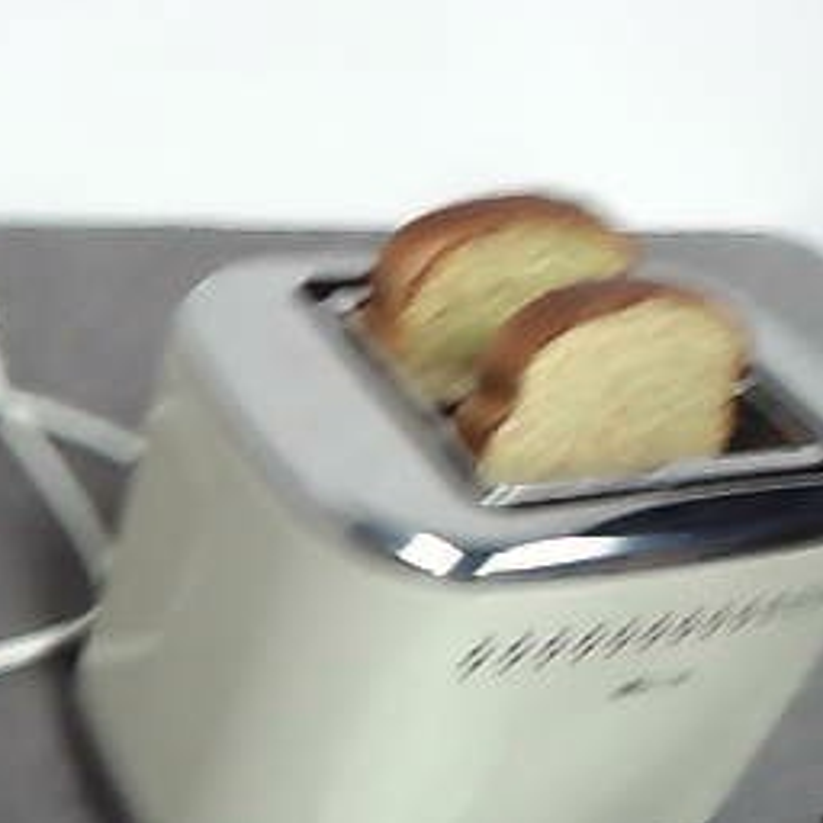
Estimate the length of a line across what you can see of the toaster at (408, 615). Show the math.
Actual span ≈ 23.8 cm
Edges: (116, 565), (800, 682)
Span in pixels = sqrt((800 - 116)^2 + (682 - 565)^2) = 694 px
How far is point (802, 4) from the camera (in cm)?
102.9
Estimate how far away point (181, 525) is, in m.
0.443
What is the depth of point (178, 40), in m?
0.803
